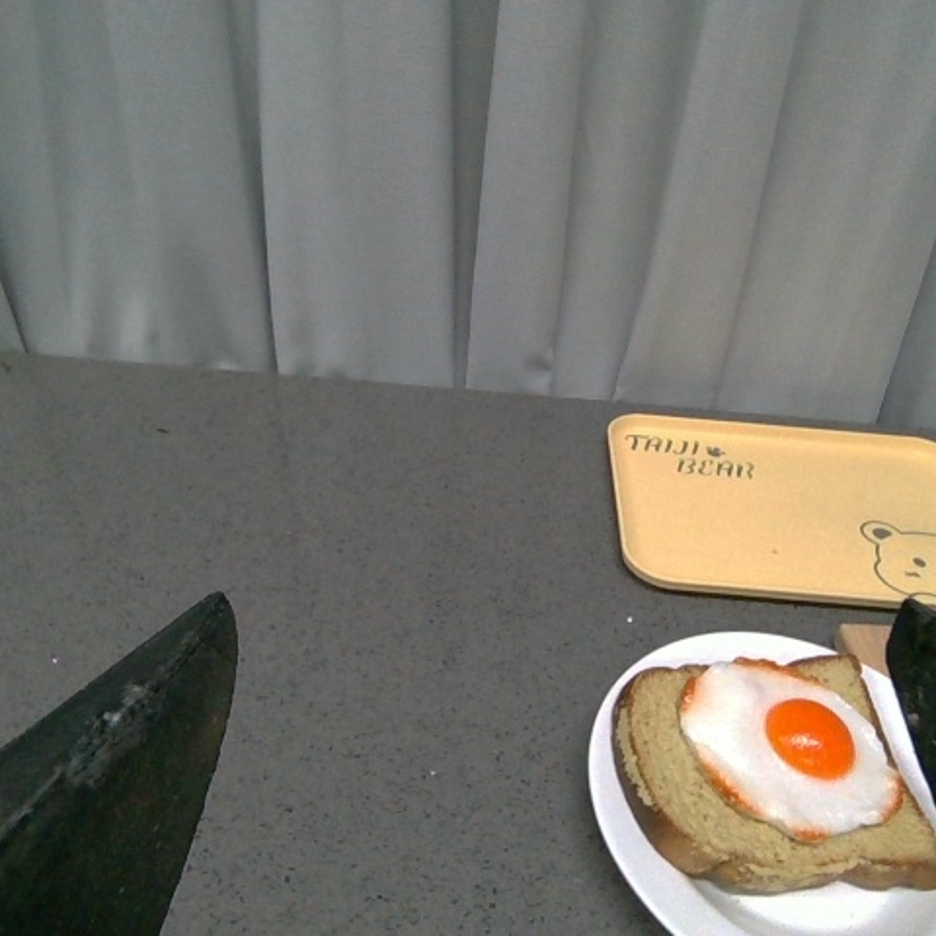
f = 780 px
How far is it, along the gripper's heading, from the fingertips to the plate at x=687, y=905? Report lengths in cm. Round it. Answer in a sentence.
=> The axial distance from the jaws to the plate at x=687, y=905 is 11 cm.
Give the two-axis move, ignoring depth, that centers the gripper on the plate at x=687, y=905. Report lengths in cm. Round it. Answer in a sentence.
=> The gripper is lined up with the plate at x=687, y=905 once it moves 8 cm right and 25 cm down.
